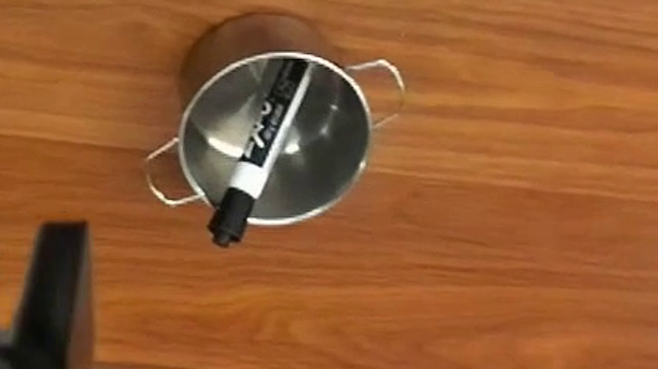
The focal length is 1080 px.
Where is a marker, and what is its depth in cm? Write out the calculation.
Location: (281, 103)
Edge pixels: (220, 246), (301, 58)
Size in the image = sqrt((301 - 220)**2 + (246 - 58)**2) = 205 px
True size ~ 10.8 cm
Depth = focal length * true size / size in the image = 1080 * 10.8 / 205 = 56.9 cm
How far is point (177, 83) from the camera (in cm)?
59.3
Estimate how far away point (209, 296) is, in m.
0.650
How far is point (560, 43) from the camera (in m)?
0.589
